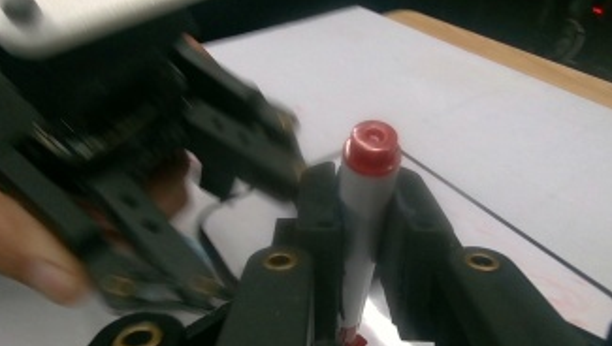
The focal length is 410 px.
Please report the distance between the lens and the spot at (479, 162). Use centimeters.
30.1 centimeters

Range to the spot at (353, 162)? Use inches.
3.3 inches

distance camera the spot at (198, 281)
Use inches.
4.3 inches

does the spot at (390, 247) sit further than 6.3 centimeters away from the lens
yes

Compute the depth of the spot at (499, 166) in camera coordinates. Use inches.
11.7 inches

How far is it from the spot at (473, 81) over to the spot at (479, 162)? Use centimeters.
13.5 centimeters

